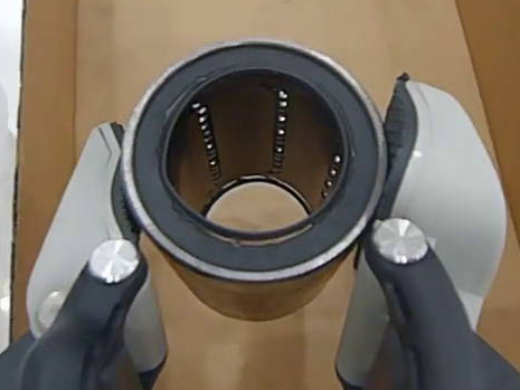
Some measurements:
Prompt: I'd like to know the width of the cylindrical bearing near 247,246.
Response: roughly 51mm

